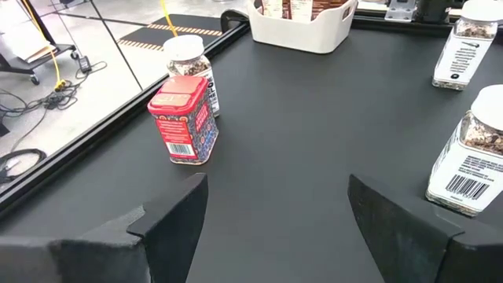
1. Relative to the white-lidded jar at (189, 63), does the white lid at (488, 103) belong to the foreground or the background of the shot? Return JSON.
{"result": "the foreground"}
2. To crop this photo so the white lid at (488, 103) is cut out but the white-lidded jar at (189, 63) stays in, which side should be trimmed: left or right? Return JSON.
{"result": "right"}
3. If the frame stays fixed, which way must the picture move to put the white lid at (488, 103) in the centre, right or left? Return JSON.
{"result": "left"}
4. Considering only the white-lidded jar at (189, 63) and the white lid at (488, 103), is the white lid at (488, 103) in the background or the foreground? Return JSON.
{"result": "the foreground"}
